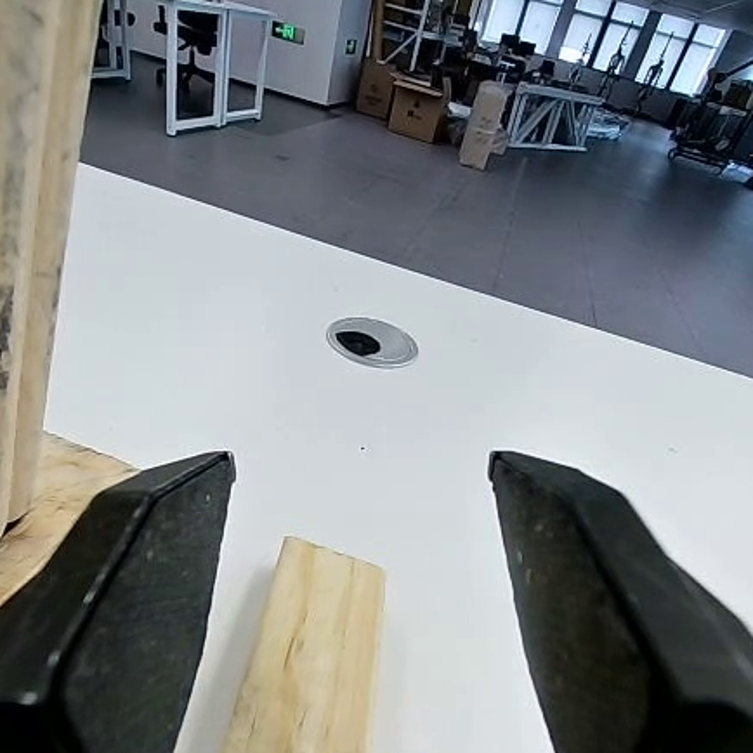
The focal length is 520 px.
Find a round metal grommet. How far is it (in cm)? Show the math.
Location: (375, 342)
Endpoints: (328, 342), (415, 342)
Apparent size = 415 − 328 = 87 px
Physical size ≈ 5.6 cm
Depth = focal length × physical size / apparent size = 520 × 5.6 / 87 = 33.5 cm
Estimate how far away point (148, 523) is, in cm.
6.9
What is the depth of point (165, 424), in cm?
23.3
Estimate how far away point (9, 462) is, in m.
0.128
